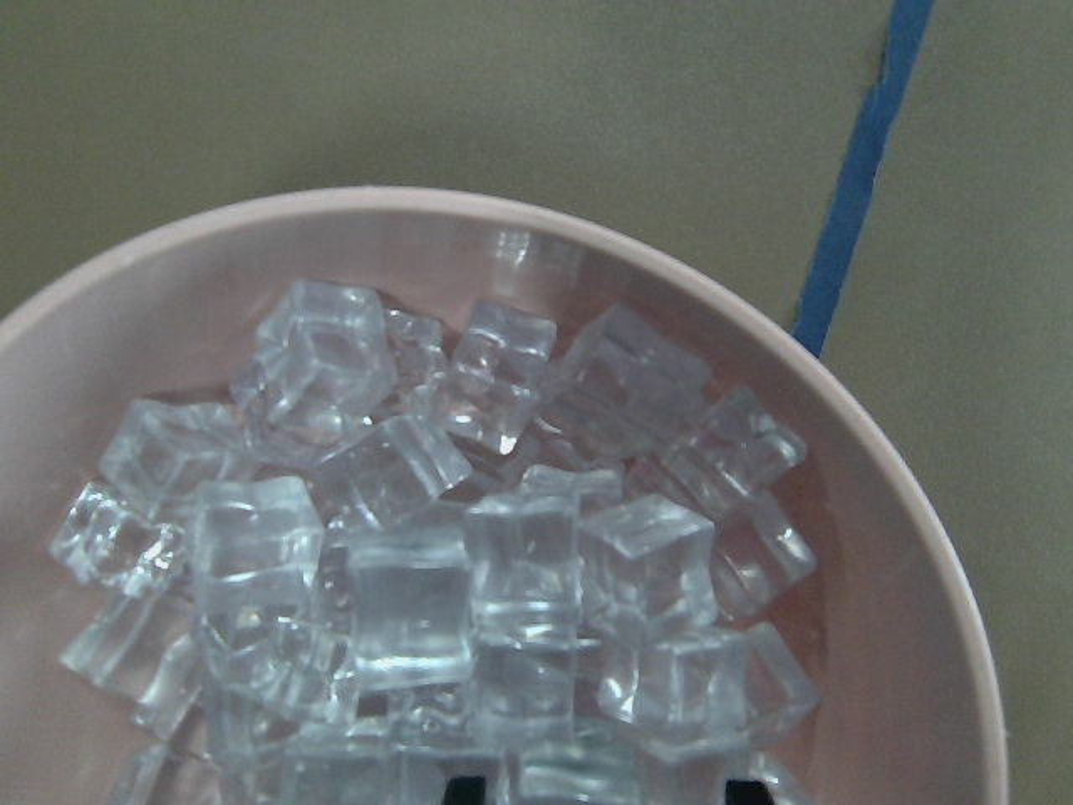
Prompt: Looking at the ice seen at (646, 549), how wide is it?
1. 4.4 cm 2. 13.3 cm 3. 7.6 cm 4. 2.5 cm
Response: 4

